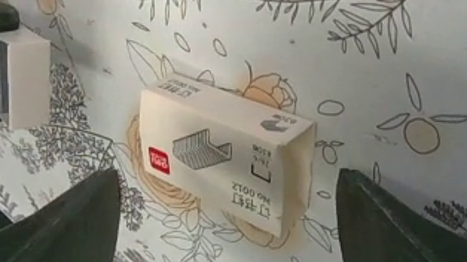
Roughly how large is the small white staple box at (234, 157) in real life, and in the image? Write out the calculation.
True size ≈ 5.6 cm
Edges: (140, 125), (309, 183)
Size in the image = √((309 - 140)² + (183 - 125)²) = 179 px
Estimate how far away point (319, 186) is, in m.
0.169
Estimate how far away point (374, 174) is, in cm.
15.6
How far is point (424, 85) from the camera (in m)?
0.139
